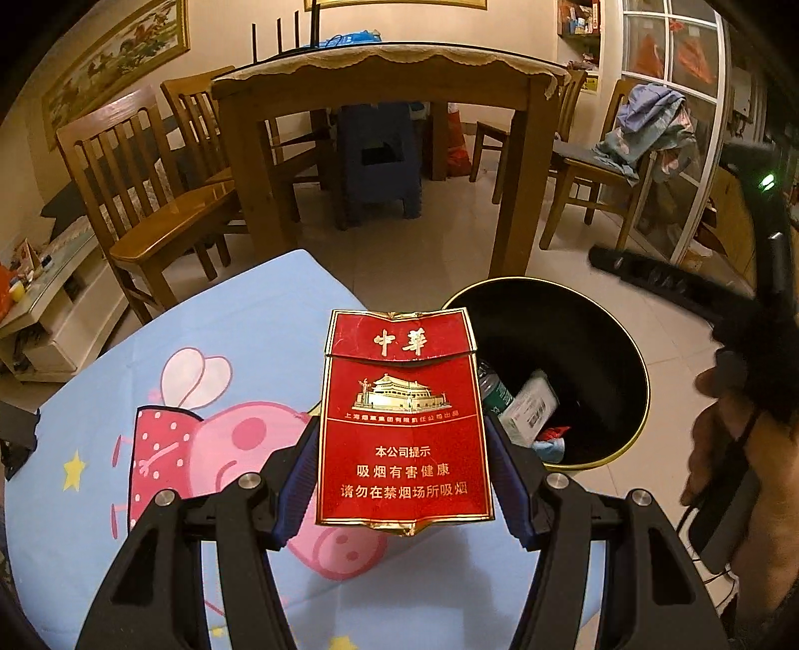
**How wide does the hand have to open to take the red cigarette pack? No need to be exact. Write numbers in words.**
Six centimetres

**which one is more distant the round black trash bin or the red cigarette pack**
The round black trash bin

